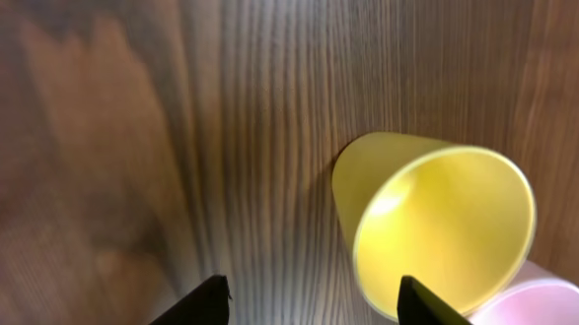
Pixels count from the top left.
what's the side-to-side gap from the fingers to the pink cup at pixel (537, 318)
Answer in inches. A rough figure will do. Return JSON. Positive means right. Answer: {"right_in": 5}
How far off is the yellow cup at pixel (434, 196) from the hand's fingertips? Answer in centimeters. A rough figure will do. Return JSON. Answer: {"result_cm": 11}
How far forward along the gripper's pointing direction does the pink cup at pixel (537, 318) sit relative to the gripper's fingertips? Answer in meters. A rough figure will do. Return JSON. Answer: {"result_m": 0.05}
